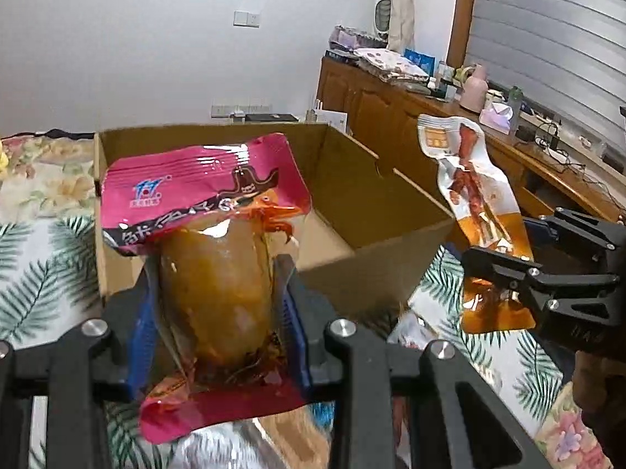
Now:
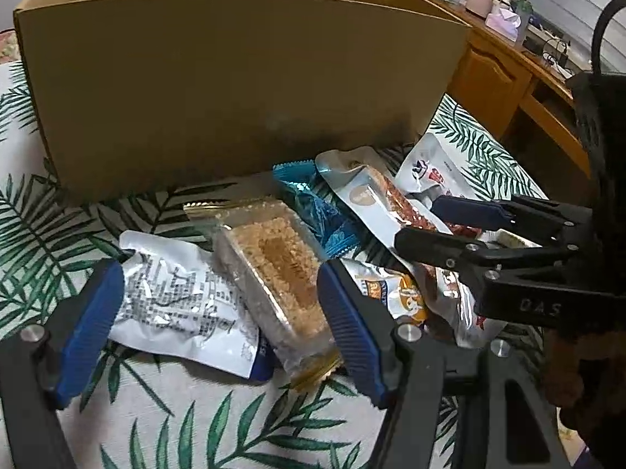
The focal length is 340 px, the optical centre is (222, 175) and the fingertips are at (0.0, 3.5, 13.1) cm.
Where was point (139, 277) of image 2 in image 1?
[195, 447]
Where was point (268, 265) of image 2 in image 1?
[281, 438]
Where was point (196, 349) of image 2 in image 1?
out of view
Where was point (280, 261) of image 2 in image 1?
[289, 434]
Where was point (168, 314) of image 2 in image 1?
out of view
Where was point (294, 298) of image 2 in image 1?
[297, 456]
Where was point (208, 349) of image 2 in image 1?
out of view
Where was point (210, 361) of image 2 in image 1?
out of view
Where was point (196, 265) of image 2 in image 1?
[232, 436]
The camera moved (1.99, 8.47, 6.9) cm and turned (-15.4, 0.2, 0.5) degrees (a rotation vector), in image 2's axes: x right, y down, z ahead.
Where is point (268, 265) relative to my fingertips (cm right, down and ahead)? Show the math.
Same point in image 1: (281, 438)
Lens distortion: too large to triangulate
Depth ≈ 15.0 cm
Right of the camera = (x - centre x) · depth / focal length = (268 - 222) · 15.0 / 340 = 2.0 cm
Down from the camera = (y - centre y) · depth / focal length = (265 - 175) · 15.0 / 340 = 4.0 cm
Offset = (right, down, depth) - fingertips = (2.0, 4.0, 15.0) - (0.0, 3.5, 13.1) = (2.0, 0.5, 1.9) cm
Between the fingers? no
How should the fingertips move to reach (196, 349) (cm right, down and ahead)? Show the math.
Same point in image 1: out of view, so can't triangulate
Depth ≈ 13.2 cm
Right of the camera ≈ -1.1 cm
Down from the camera ≈ 7.5 cm
Offset = (right, down, depth) - fingertips = (-1.1, 7.5, 13.2) - (0.0, 3.5, 13.1) = (-1.1, 4.0, 0.1) cm
Between the fingers? no
